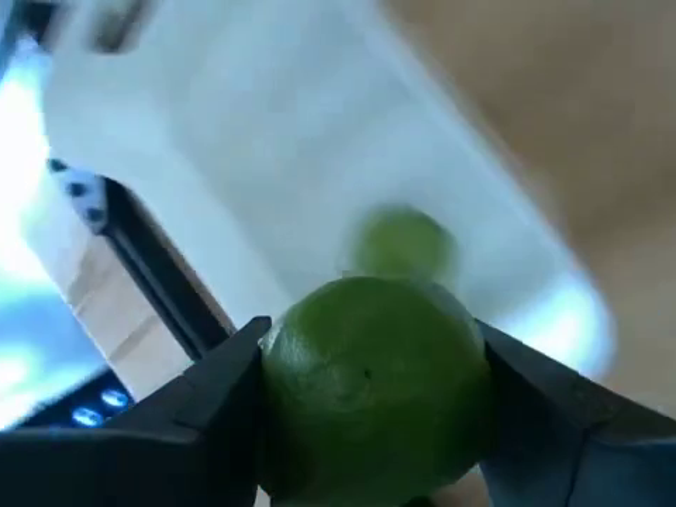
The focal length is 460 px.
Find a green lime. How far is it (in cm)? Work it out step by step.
Pixel: (378, 380)
Edges: (266, 392), (492, 392)
Apparent span = 492 - 266 = 226 px
Physical span: about 4.0 cm
Depth = focal length * physical span / apparent span = 460 * 4.0 / 226 = 8.1 cm
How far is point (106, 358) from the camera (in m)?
0.377
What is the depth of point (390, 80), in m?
0.201
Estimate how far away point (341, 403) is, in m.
0.074
